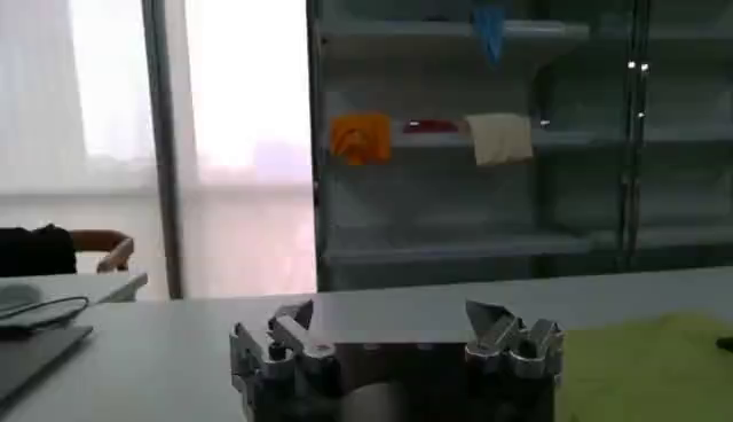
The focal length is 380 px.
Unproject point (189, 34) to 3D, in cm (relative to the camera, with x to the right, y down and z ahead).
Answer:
(-76.5, -77.5, 160.9)

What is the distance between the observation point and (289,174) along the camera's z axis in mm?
1689

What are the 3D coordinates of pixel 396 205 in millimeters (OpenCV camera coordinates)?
(119, -41, 1551)

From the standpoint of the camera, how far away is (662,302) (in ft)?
1.82

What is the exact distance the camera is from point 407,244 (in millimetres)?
1268

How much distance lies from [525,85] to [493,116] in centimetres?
51.5

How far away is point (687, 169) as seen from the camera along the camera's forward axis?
1685 millimetres

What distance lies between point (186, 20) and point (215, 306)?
150.8cm

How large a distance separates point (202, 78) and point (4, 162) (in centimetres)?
92.3

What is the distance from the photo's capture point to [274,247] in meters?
1.73

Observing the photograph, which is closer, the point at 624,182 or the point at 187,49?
the point at 624,182

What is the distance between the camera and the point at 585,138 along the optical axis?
1.25m

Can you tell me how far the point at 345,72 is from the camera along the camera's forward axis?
1.49 meters

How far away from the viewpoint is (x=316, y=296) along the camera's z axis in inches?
24.46

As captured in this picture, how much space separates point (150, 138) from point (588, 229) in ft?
6.02

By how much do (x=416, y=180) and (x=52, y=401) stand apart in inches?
52.26

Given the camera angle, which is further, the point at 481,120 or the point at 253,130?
the point at 253,130

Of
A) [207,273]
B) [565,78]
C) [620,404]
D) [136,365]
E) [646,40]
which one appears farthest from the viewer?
[207,273]

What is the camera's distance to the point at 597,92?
1.56 m

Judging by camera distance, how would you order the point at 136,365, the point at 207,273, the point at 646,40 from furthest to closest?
the point at 207,273 > the point at 646,40 > the point at 136,365

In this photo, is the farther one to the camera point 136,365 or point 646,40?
point 646,40

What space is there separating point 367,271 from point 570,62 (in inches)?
46.69

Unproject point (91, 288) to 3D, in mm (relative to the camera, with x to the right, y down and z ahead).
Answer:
(-508, 133, 688)
